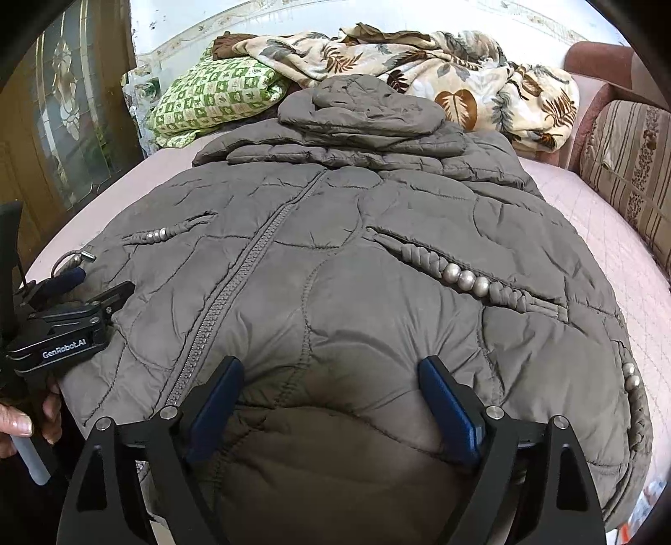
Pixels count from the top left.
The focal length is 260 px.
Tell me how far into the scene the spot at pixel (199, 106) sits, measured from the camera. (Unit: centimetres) 53 centimetres
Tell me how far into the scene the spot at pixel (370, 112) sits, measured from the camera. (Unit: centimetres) 25 centimetres
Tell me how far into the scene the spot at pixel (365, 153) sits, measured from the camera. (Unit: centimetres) 27 centimetres
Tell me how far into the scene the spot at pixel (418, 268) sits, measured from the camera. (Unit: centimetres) 14 centimetres
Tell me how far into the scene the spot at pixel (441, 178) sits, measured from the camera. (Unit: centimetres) 23 centimetres
